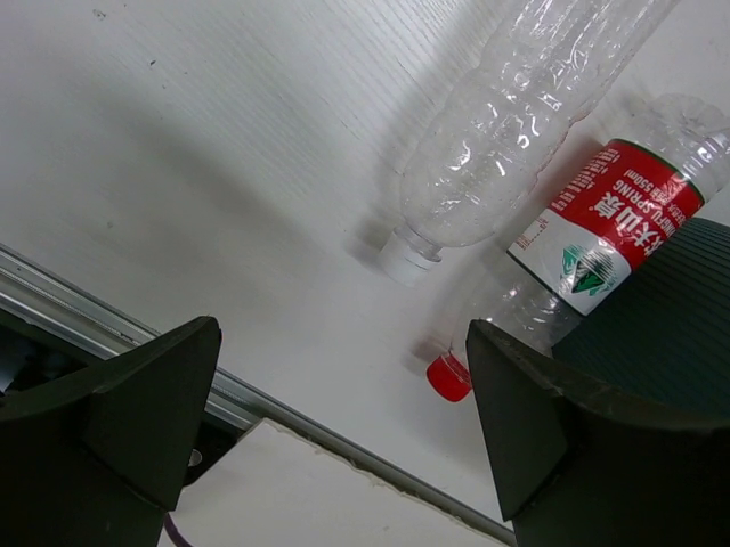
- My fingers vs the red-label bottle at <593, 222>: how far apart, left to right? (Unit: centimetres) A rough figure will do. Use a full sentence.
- The TCP must translate sideways to align with the red-label bottle at <593, 222>, by 14cm right.
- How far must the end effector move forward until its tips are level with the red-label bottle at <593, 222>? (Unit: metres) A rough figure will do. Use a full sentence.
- The remaining forward travel before the fingers are even with the red-label bottle at <593, 222> is 0.10m.
